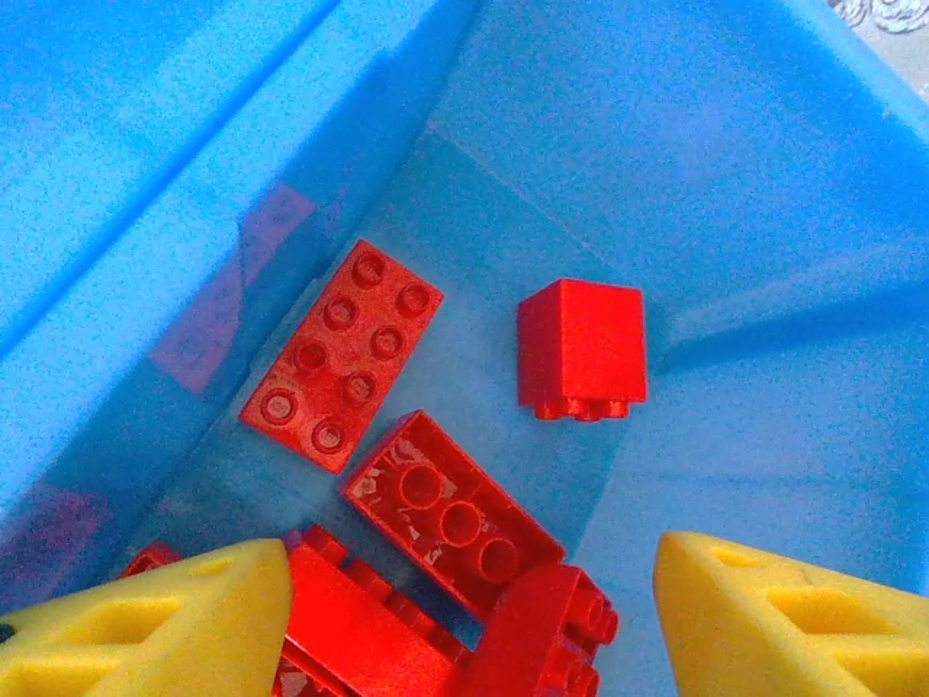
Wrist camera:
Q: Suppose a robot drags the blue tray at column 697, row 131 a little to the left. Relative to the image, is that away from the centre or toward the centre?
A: Toward the centre.
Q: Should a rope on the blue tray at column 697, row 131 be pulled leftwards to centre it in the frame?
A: Yes.
